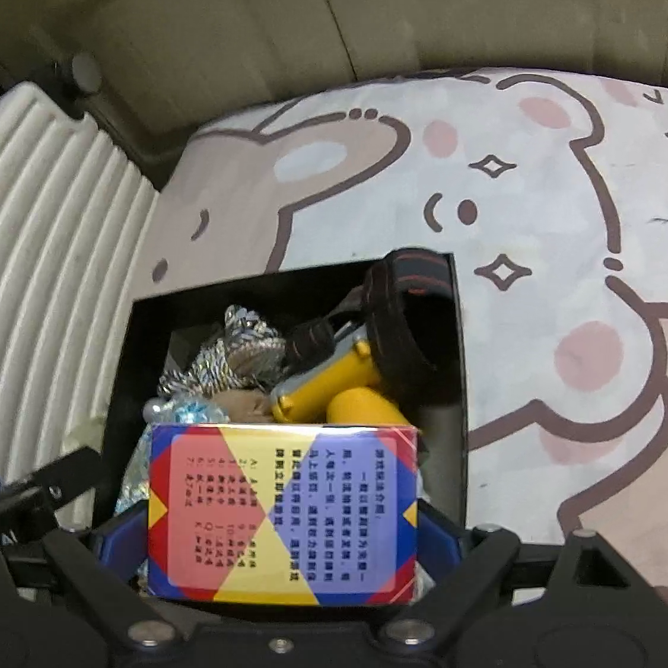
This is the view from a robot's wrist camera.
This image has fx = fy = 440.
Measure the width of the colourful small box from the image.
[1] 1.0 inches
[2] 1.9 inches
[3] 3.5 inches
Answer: 2
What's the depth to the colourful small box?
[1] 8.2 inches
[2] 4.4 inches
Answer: 2
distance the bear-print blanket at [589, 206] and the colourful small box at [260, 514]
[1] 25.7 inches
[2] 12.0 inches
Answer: 2
